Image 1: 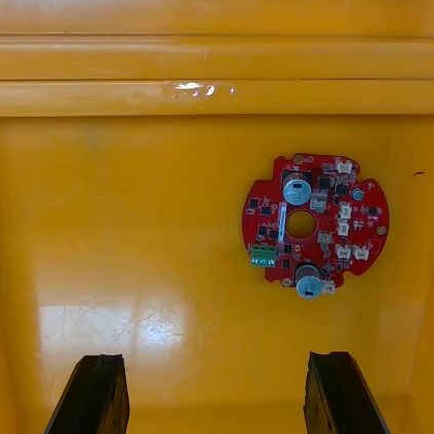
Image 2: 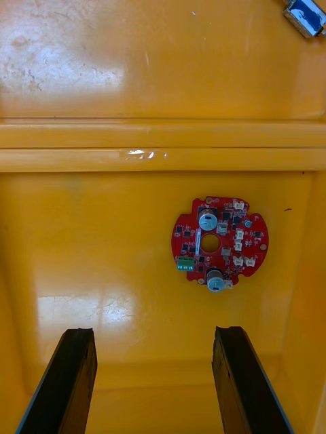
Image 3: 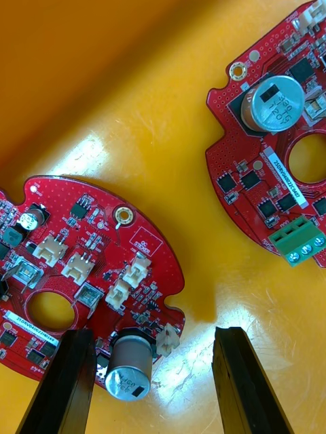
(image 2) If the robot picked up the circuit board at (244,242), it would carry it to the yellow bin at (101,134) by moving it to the left in the frame.
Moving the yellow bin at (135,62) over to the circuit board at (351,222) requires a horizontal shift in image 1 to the right.
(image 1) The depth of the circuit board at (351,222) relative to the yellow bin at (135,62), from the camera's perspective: farther.
